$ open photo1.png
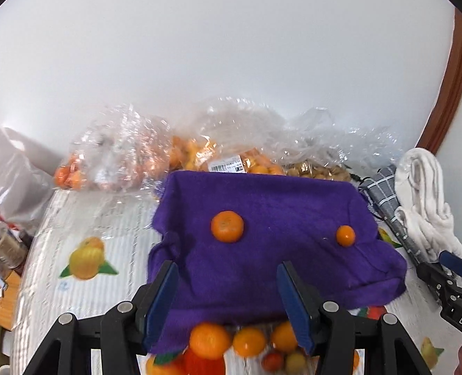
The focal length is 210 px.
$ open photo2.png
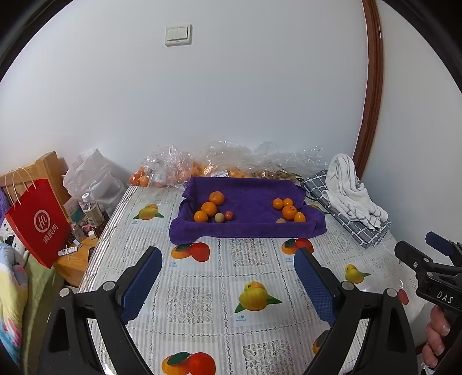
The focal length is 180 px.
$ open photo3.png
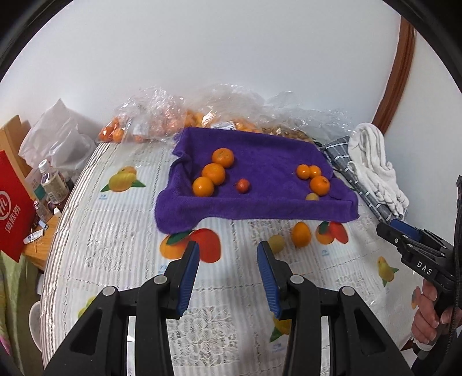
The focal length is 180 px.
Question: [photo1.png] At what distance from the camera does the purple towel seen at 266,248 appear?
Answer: about 274mm

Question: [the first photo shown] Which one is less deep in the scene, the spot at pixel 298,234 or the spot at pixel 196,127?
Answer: the spot at pixel 298,234

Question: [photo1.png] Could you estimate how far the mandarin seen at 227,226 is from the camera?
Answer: about 259mm

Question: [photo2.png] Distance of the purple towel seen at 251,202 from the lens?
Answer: about 513mm

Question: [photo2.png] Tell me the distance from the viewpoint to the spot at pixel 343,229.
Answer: about 436mm

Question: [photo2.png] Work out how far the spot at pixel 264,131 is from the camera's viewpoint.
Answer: about 611mm

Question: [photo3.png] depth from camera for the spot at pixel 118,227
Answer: about 225mm

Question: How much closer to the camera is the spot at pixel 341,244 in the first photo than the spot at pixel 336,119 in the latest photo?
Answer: 90mm

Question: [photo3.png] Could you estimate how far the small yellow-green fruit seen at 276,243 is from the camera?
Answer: about 232mm

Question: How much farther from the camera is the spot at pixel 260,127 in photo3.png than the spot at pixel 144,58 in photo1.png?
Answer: 128mm

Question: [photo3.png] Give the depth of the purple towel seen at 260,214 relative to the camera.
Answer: about 267mm

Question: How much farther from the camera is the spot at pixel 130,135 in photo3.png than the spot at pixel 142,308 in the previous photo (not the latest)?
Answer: 91mm

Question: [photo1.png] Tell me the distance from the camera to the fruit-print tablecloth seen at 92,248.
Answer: about 234mm

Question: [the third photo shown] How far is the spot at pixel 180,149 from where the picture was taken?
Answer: about 305mm

